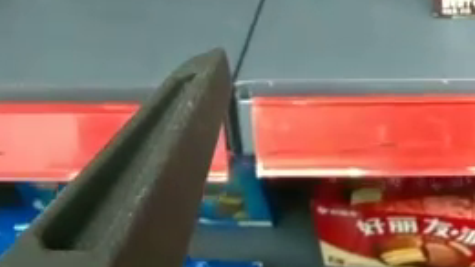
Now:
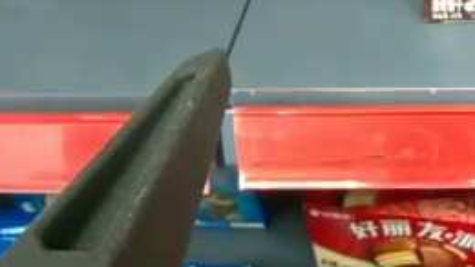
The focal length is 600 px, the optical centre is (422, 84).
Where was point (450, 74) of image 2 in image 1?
[460, 65]
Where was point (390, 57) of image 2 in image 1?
[401, 50]
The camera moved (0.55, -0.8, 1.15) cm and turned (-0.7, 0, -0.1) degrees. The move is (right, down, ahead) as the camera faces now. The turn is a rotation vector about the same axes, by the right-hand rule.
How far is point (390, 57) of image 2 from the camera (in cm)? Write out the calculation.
Same point in image 1: (401, 50)
Lens distortion: small
Corrected for the turn = (401, 50) rotated by (0.7, 0, 0.1) degrees = (401, 43)
Disparity in y = 43 − 57 = -14 px
Pixels from centre = 43 − 84 = -41 px
Depth = (focal length × move down − pixels from centre × move ahead) / disparity = (600 × (-0.8) − (-41) × 1.15) / (-14) = (-480 − (-47.15)) / (-14) = -432.85 / (-14) = 30.9 cm
